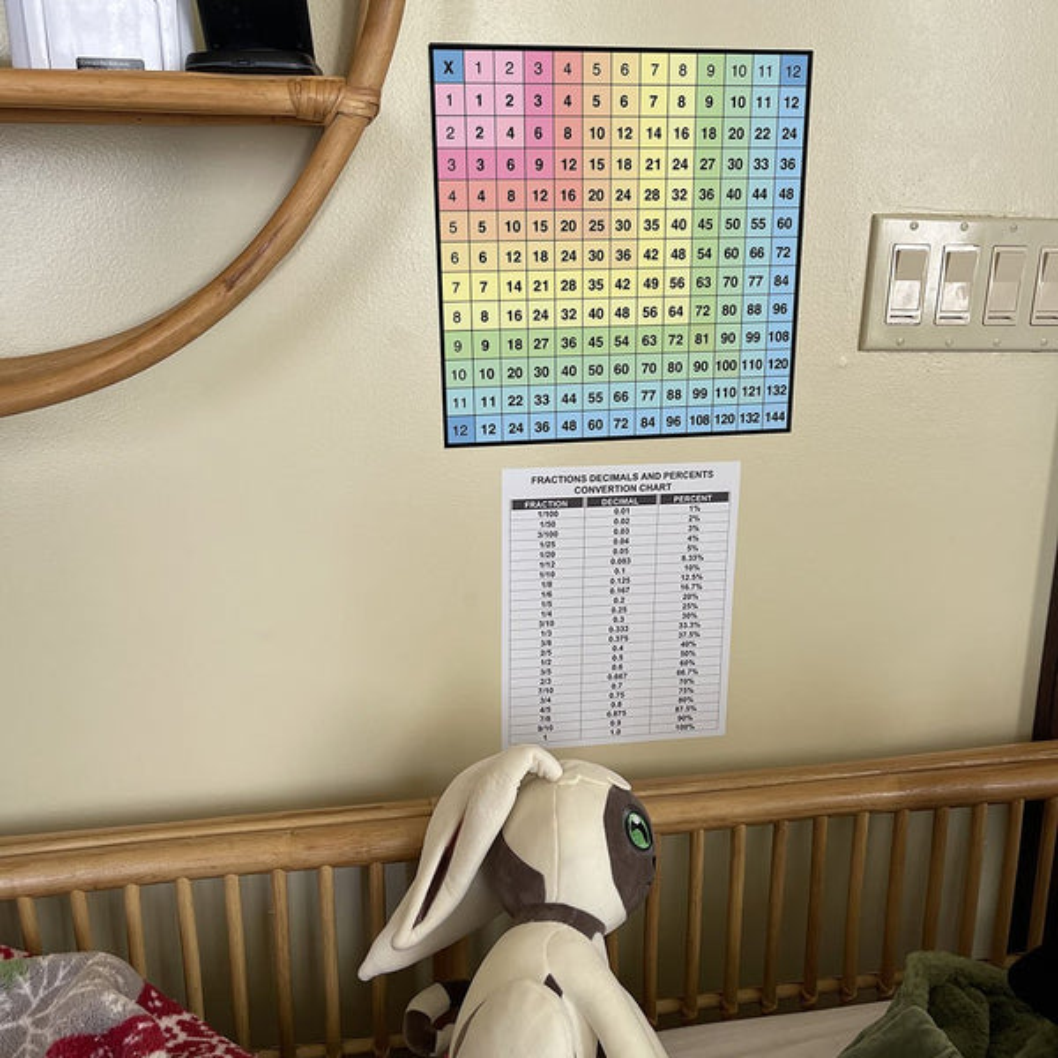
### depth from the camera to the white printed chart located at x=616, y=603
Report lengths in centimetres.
141.2 centimetres

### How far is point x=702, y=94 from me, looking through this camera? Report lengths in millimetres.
1304 millimetres

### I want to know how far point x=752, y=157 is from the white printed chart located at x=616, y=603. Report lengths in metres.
0.429 metres

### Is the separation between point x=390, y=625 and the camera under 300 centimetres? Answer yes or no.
yes

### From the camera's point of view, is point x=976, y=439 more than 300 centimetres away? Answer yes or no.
no

